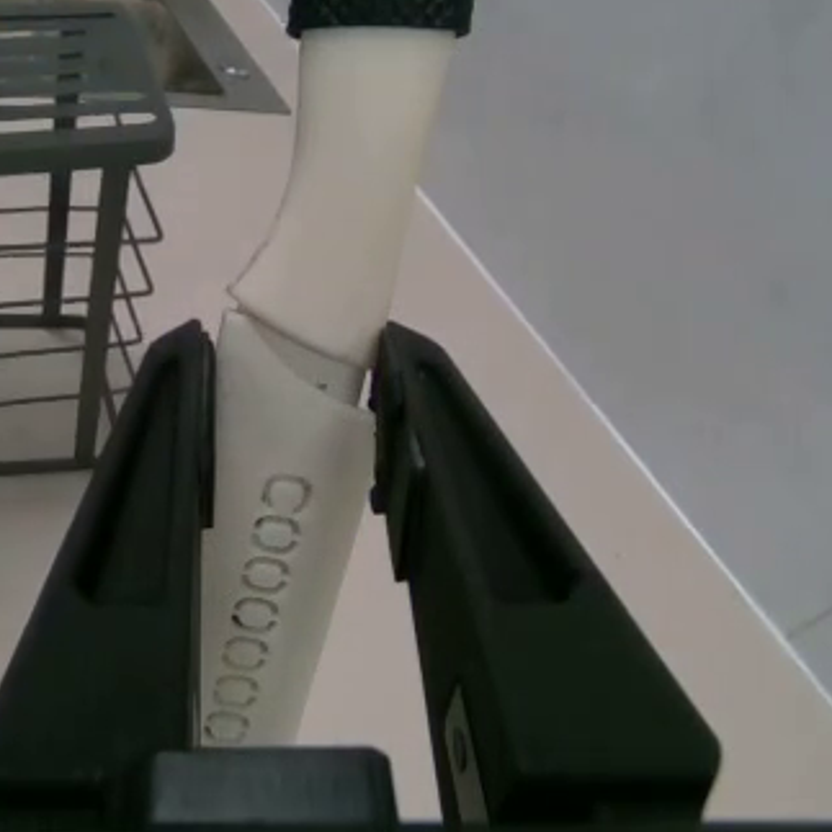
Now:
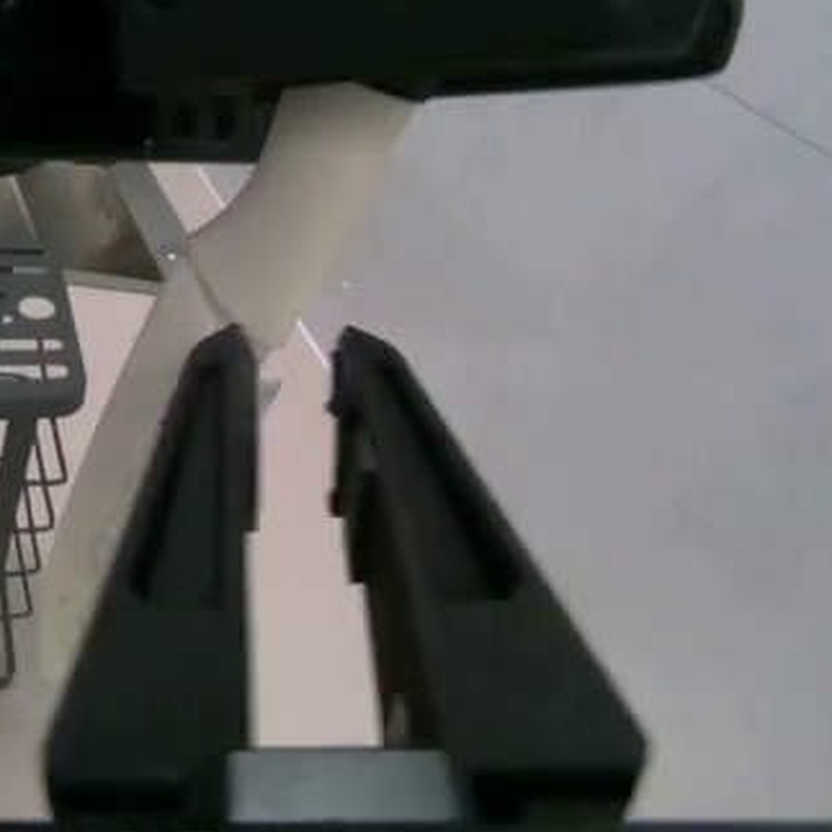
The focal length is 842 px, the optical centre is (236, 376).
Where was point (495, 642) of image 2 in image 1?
on the gripper
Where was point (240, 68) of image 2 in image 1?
moved
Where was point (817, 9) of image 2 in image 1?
out of view
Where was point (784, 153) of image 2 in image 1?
out of view
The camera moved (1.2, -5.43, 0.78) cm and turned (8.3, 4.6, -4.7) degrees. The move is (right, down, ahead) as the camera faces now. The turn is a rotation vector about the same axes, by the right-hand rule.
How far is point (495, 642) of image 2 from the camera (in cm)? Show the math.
Match in image 1: it moves with the camera, so can't triangulate
Depth by eye ≈ 7.4 cm
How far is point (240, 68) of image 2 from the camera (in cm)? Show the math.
Match in image 1: it moved, so can't triangulate
Depth by eye ≈ 10.6 cm
